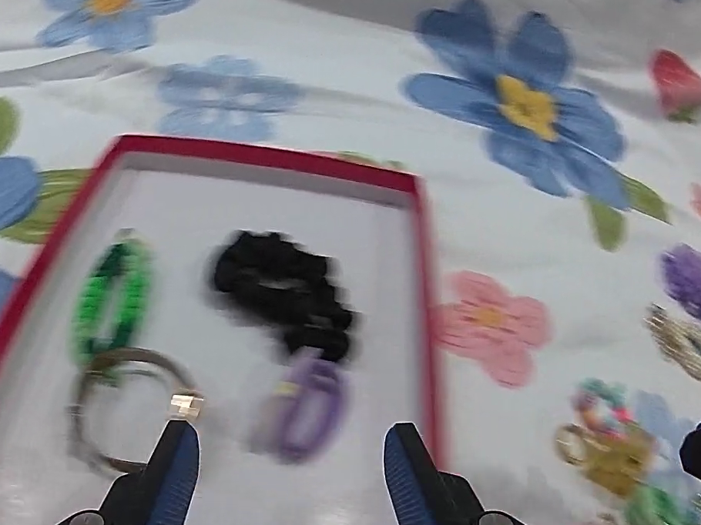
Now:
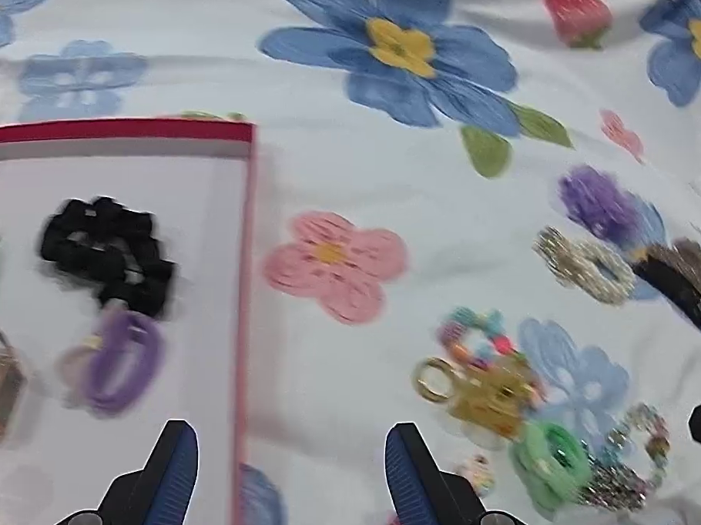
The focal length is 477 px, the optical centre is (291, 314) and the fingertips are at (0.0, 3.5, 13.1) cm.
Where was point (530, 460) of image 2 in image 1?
[639, 519]
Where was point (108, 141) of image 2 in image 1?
[268, 170]
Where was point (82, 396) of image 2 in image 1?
[267, 442]
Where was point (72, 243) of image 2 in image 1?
[249, 278]
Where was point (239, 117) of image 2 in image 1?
[399, 166]
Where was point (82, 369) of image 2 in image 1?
[273, 414]
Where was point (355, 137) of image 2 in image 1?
[498, 199]
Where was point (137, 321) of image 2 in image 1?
[323, 369]
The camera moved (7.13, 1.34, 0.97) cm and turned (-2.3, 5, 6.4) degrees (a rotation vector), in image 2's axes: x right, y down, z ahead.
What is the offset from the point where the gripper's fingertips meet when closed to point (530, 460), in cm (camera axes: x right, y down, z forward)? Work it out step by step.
Same point in image 1: (639, 519)
Lens distortion: too large to triangulate
Depth by eye ≈ 20.2 cm
Right of the camera ≈ 11.6 cm
Down from the camera ≈ 7.1 cm
Offset = (right, down, depth) - fingertips = (11.6, 7.1, 20.2) - (0.0, 3.5, 13.1) = (11.6, 3.6, 7.1) cm
Is that point where the fingertips would close? no
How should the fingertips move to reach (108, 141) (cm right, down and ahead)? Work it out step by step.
Same point in image 1: (268, 170)
Lens distortion: too large to triangulate
Depth by eye ≈ 29.5 cm
Right of the camera ≈ -12.5 cm
Down from the camera ≈ -11.9 cm
Offset = (right, down, depth) - fingertips = (-12.5, -11.9, 29.5) - (0.0, 3.5, 13.1) = (-12.5, -15.4, 16.4) cm
Is that point where the fingertips would close? no
